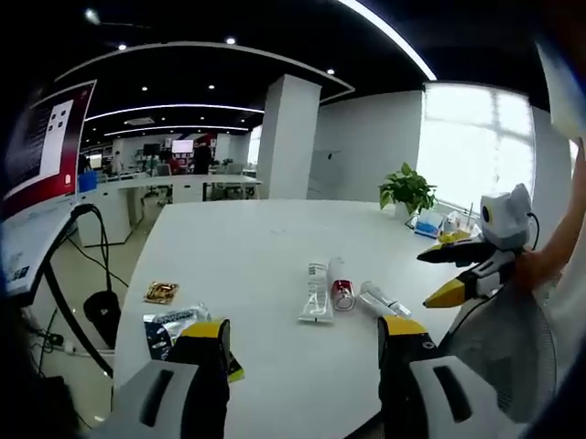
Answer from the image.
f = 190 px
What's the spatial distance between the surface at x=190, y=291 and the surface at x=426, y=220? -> 105 cm
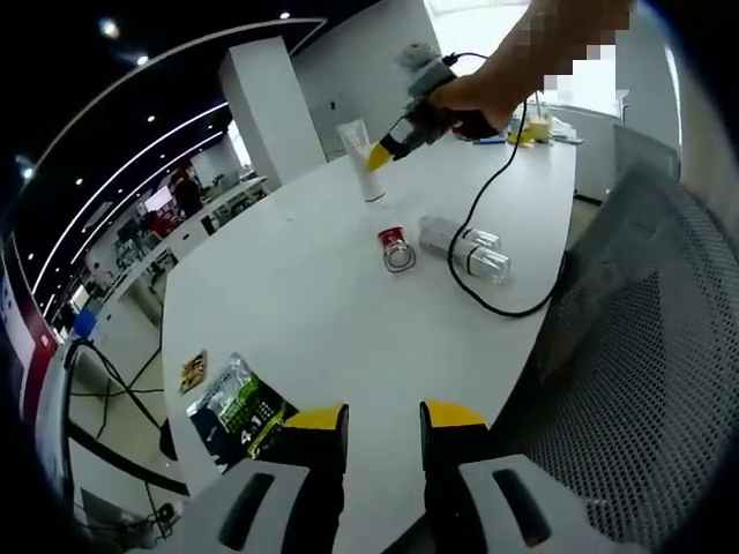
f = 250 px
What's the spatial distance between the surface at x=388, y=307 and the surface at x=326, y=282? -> 11 cm
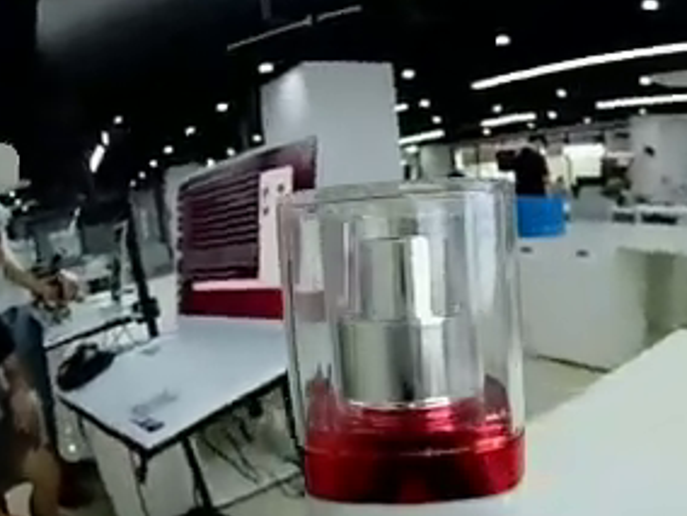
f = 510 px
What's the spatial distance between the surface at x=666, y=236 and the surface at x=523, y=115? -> 323 cm
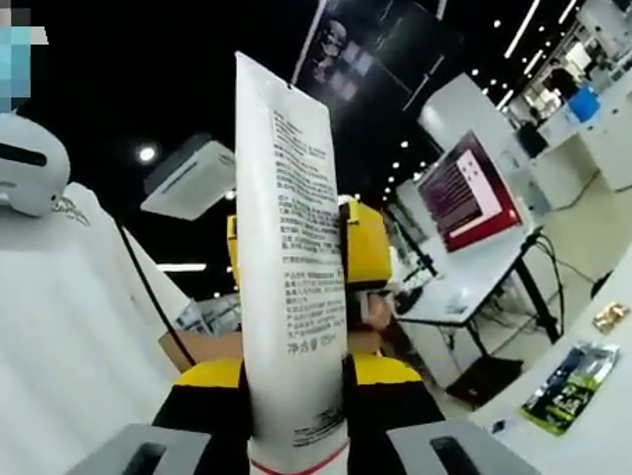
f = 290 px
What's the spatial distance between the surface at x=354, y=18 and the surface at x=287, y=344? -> 68 cm
